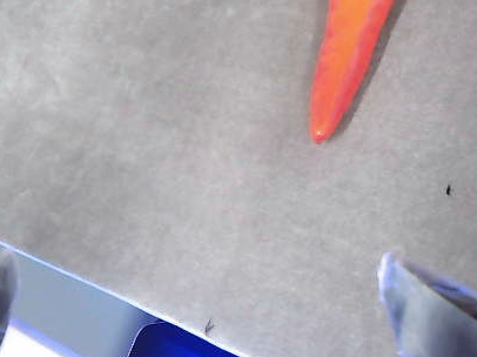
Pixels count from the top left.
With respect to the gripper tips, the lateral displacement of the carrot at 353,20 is 9.0 cm to the right.
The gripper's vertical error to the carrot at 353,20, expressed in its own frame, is 3.9 cm up.
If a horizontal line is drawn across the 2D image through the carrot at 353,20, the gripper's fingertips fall below it.
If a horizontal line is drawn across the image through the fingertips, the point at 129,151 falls above it.
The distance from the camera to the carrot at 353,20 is 31.8 cm.
